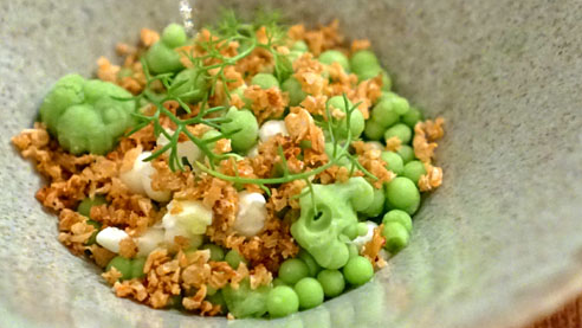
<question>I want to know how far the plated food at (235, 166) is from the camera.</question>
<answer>~25 centimeters</answer>
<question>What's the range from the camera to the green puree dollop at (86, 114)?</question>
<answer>~27 centimeters</answer>
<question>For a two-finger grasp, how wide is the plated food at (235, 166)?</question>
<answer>~10 centimeters</answer>
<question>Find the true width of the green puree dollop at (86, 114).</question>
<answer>~2 centimeters</answer>
